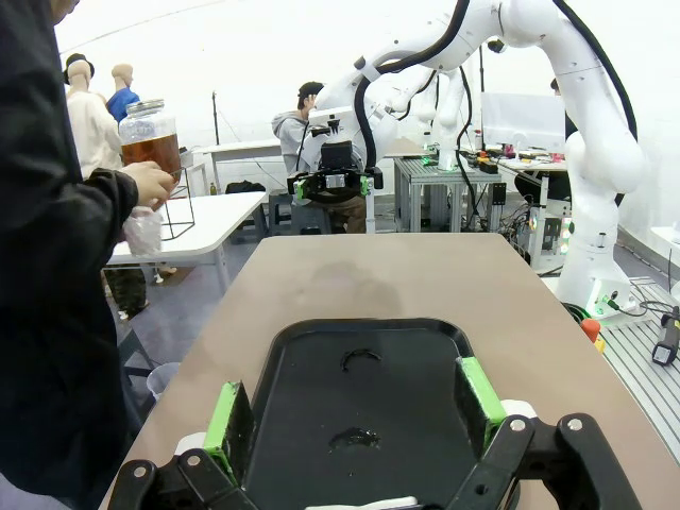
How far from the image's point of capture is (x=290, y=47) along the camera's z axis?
3.435 metres

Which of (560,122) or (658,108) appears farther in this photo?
(658,108)

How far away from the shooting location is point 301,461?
1.132ft

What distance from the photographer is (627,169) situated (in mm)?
553

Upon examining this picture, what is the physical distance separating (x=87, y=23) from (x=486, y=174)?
4.681m

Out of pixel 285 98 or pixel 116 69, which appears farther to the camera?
pixel 285 98

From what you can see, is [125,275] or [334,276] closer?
[334,276]

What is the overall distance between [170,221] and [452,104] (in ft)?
6.136

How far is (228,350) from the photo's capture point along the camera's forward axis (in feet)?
1.695

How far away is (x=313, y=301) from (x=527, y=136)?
85.92 inches

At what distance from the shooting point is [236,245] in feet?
11.067

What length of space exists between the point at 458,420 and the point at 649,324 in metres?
0.661

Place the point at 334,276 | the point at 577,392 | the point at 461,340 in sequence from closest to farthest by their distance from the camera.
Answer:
the point at 577,392, the point at 461,340, the point at 334,276

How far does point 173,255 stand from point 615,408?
929 mm

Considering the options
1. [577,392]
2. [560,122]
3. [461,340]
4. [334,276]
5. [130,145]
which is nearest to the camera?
[577,392]

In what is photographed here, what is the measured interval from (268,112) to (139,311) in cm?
246.4

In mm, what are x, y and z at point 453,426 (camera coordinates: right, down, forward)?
(113, 164, 381)

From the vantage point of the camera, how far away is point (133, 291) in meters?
2.314

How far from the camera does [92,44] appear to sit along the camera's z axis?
3208 mm

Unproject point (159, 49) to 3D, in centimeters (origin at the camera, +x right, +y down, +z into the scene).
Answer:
(-207.0, -247.7, 335.6)

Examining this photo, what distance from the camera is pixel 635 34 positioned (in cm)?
214.7

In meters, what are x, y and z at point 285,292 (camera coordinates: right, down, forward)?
(-0.110, 0.032, 0.665)

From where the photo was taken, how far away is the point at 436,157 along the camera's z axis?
2664 mm
